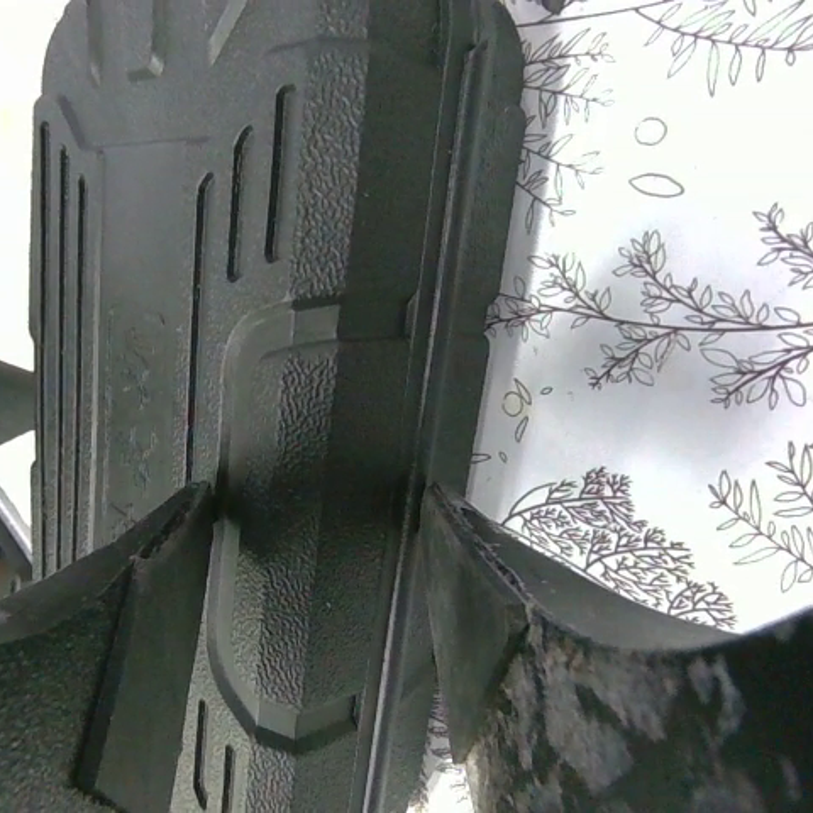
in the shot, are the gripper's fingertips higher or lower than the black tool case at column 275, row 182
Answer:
Lower
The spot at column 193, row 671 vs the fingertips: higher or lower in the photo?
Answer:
Lower
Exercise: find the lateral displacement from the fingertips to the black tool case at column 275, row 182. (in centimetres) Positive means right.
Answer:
-0.8
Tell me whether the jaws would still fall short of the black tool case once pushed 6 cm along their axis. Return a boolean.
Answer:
False
